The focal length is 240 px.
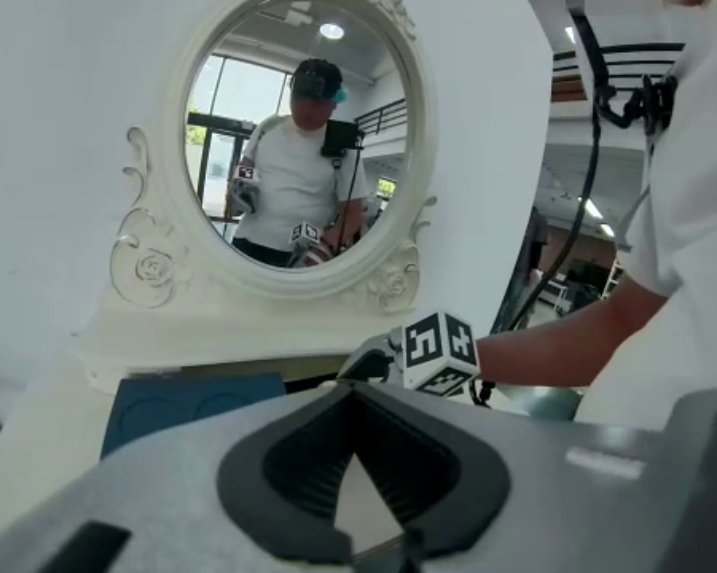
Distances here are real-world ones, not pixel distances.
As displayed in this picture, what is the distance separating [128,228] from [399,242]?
21.16 inches

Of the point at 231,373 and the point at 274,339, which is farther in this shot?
the point at 274,339

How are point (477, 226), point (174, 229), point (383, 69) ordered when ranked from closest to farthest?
point (174, 229) < point (383, 69) < point (477, 226)

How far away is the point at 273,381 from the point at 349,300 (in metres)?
0.25

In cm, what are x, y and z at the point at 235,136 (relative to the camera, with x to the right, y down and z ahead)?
(-21.5, -26.4, 34.3)

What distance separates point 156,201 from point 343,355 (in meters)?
0.43

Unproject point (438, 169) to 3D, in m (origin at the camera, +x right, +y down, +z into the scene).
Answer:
(0.200, -0.285, 0.537)

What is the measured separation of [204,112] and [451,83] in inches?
22.35

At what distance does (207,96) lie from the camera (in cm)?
28.3

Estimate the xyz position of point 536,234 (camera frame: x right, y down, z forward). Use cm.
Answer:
(183.1, -50.9, 213.7)

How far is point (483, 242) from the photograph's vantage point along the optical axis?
2.389 ft

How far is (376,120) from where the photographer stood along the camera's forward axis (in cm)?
46.0

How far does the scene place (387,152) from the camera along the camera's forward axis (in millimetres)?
495

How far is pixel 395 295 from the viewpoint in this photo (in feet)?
1.95

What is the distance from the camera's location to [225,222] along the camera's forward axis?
376mm

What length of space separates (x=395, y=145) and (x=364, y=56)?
21.1 centimetres

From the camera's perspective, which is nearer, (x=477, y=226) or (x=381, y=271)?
(x=381, y=271)

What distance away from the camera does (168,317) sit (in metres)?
0.37

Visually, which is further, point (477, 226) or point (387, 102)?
point (477, 226)

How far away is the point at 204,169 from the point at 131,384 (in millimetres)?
353

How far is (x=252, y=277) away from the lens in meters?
0.42

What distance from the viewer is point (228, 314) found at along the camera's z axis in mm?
424

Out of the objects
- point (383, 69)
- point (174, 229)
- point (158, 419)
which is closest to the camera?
point (158, 419)
